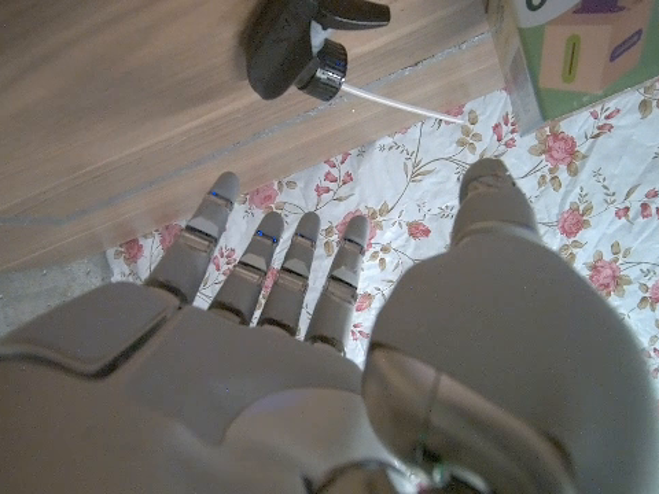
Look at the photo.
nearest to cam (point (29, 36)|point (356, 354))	point (29, 36)
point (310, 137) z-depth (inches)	15.9
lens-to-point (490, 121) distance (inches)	23.3
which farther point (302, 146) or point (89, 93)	point (302, 146)
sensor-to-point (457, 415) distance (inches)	1.8
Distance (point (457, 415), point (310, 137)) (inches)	15.4
